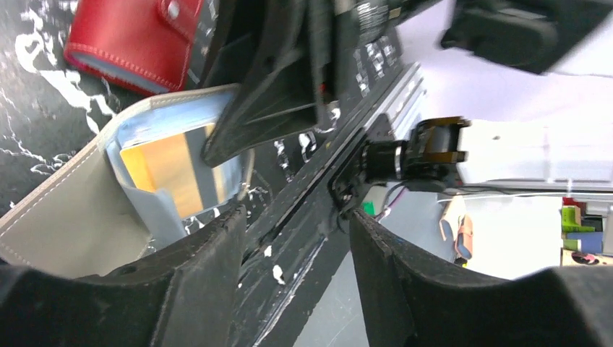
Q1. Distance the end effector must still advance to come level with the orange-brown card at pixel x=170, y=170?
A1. Roughly 4.2 cm.

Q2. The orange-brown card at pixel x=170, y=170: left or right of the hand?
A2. My answer: left.

